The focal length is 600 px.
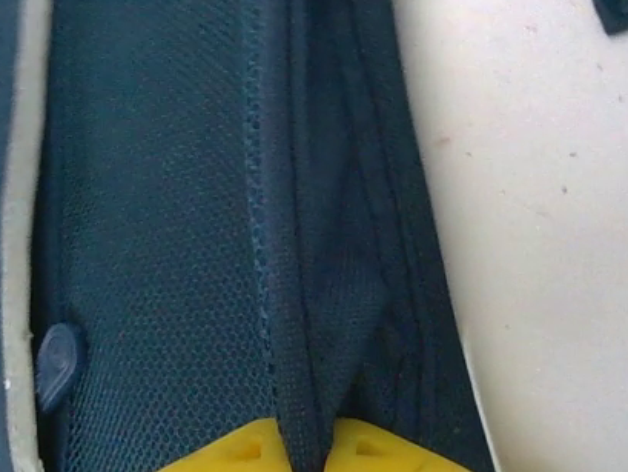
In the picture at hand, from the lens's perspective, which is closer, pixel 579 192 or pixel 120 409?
pixel 579 192

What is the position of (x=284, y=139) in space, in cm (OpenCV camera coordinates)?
(-0.4, -1.4, 8.8)

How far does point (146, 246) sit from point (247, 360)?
1.30 inches

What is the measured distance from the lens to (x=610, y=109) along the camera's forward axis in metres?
0.086

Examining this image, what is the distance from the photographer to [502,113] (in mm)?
94

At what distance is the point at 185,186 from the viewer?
0.114 meters

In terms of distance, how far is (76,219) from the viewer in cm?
13.3

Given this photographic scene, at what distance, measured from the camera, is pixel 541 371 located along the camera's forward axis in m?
0.090

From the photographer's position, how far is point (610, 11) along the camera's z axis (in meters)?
0.087

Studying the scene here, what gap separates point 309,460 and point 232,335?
1.29 inches

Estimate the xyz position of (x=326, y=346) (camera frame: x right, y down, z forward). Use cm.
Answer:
(0.2, 1.6, 8.7)

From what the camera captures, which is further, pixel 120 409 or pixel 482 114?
pixel 120 409

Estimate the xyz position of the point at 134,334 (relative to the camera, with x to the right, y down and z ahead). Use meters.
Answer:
(-0.035, 0.019, 0.117)

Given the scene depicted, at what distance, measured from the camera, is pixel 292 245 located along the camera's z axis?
0.276 ft

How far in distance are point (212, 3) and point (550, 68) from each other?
0.205 ft

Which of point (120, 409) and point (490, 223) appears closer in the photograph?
point (490, 223)

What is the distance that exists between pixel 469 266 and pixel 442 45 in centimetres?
3.7

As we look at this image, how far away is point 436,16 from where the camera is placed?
10.0 cm

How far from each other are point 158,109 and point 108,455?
69 millimetres

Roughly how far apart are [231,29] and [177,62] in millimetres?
14

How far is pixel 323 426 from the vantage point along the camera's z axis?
8.1cm
